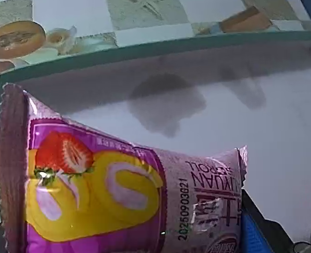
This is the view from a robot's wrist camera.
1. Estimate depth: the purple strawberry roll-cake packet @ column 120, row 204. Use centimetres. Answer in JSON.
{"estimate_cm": 7.2}
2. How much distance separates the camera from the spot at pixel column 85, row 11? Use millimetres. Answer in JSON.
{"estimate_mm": 226}
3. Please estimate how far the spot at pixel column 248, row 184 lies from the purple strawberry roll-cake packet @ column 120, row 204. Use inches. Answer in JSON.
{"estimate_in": 5.7}
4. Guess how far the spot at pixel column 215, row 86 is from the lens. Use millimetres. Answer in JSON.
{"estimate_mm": 217}
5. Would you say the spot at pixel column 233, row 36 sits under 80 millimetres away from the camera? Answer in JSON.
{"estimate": false}
